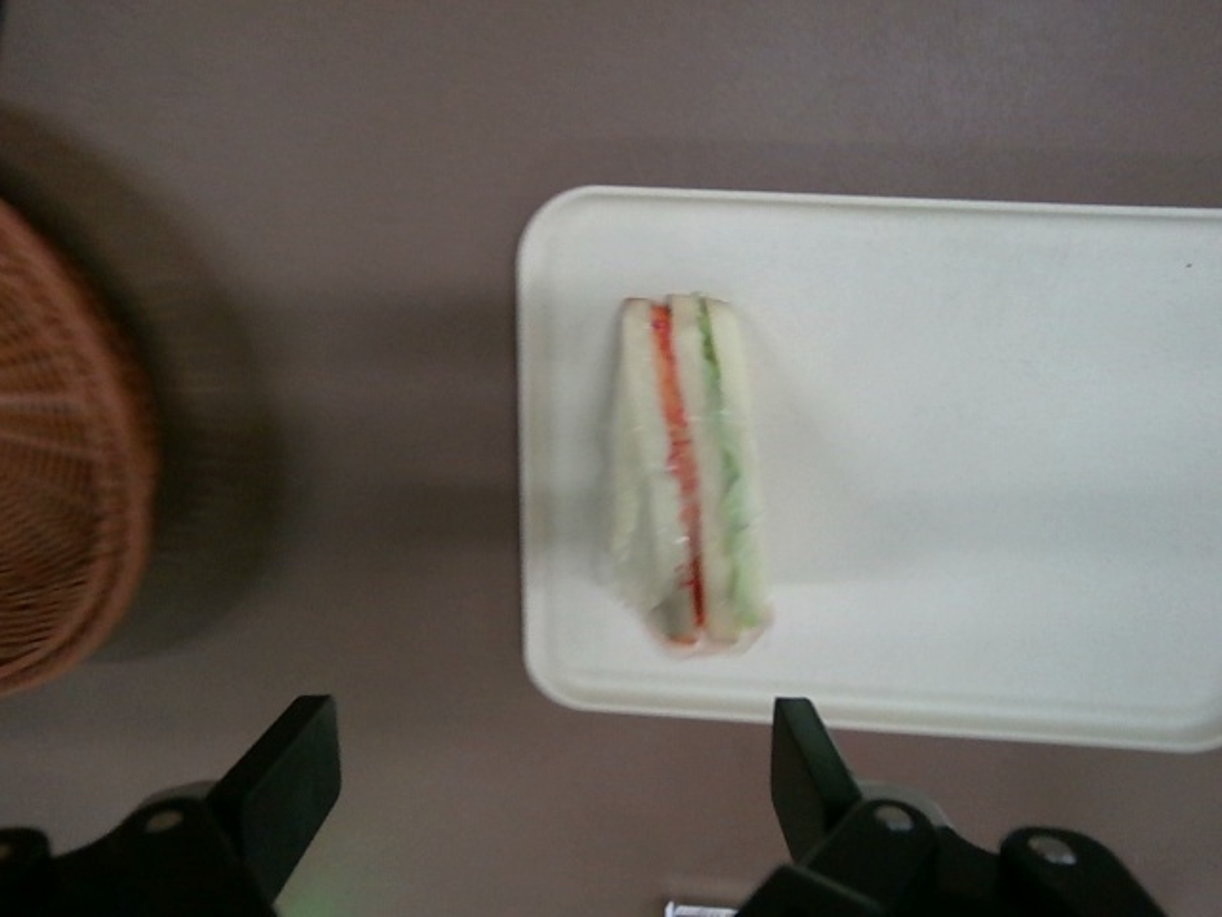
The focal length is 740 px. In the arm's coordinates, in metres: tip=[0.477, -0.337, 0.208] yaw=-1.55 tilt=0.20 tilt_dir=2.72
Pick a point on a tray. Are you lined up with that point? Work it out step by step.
Tray: pixel (986, 381)
Going straight down, the gripper lands at: (619, 452)
Gap right in the picture ≈ 0.165 m
Gap up in the picture ≈ 0.027 m
Picture right, in the arm's axes = (cos(yaw), sin(yaw)) = (cos(-1.55), sin(-1.55)) = (0.021, -1.000)
Picture up, in the arm's axes = (-sin(yaw), cos(yaw)) = (1.000, 0.021)
Move = gap right · picture right + gap up · picture up = 0.165 · (0.021, -1.000) + 0.027 · (1.000, 0.021) = (0.030, -0.164) m
Target = tip + move = (0.477, -0.337) + (0.030, -0.164) = (0.507, -0.501) m
Distance to move = √(0.030² + (-0.164)²) = 0.167 m
Lined up (within 0.02 m)? 0.167 ≥ 0.02, so no
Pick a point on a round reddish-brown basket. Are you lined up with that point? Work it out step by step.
Round reddish-brown basket: pixel (79, 453)
Going straight down, the gripper lands at: (619, 452)
Gap right in the picture ≈ -0.269 m
Gap up in the picture ≈ -0.007 m
Picture right, in the arm's axes = (cos(yaw), sin(yaw)) = (cos(-1.55), sin(-1.55)) = (0.021, -1.000)
Picture up, in the arm's axes = (-sin(yaw), cos(yaw)) = (1.000, 0.021)
Move = gap right · picture right + gap up · picture up = -0.269 · (0.021, -1.000) + (-0.007) · (1.000, 0.021) = (-0.013, 0.269) m
Target = tip + move = (0.477, -0.337) + (-0.013, 0.269) = (0.464, -0.068) m
Distance to move = √((-0.013)² + 0.269²) = 0.269 m
Lined up (within 0.02 m)? 0.269 ≥ 0.02, so no
